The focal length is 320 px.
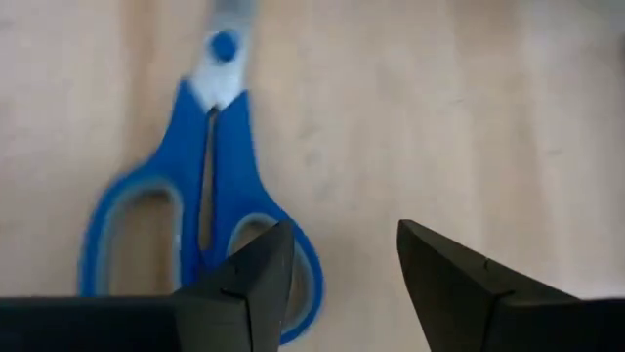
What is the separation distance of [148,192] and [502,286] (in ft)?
0.34

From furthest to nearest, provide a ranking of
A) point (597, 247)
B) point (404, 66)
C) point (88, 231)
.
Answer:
1. point (597, 247)
2. point (404, 66)
3. point (88, 231)

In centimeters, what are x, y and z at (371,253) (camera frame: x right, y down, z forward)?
(2.4, 3.2, 13.1)

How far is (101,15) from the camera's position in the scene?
4.32 inches

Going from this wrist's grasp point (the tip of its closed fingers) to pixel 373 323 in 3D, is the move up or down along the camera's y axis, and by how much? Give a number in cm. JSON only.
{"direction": "down", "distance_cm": 4.1}

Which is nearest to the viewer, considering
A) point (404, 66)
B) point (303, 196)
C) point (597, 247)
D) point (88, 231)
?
point (88, 231)

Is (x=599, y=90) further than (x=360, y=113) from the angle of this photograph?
Yes

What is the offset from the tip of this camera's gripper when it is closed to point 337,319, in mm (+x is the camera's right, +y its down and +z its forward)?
(-2, 37, 14)

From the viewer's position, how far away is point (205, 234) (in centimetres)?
10.8

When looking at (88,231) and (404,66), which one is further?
(404,66)

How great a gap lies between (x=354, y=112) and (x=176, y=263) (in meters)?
0.09

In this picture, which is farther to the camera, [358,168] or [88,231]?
[358,168]

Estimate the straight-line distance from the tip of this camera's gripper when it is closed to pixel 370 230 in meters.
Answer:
0.03

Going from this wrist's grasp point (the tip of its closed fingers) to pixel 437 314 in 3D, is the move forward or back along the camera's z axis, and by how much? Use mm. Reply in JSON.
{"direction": "back", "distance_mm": 31}

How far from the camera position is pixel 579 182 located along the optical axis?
179 millimetres

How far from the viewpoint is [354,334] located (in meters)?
0.12

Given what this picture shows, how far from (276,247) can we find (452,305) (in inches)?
1.71

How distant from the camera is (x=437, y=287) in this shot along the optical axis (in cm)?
7.8

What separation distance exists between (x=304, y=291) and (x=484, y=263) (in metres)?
0.07

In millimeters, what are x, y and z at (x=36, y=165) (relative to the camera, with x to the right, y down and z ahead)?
(-88, -4, 98)

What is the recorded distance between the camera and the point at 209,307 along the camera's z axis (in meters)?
0.04

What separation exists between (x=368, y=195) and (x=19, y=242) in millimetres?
120

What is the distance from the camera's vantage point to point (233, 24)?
0.12m

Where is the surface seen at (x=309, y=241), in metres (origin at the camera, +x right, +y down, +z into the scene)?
(-0.002, 0.025, 0.122)

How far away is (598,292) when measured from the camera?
6.75 inches

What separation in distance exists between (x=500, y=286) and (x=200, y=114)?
0.334 ft

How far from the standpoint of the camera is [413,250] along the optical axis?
0.09 meters
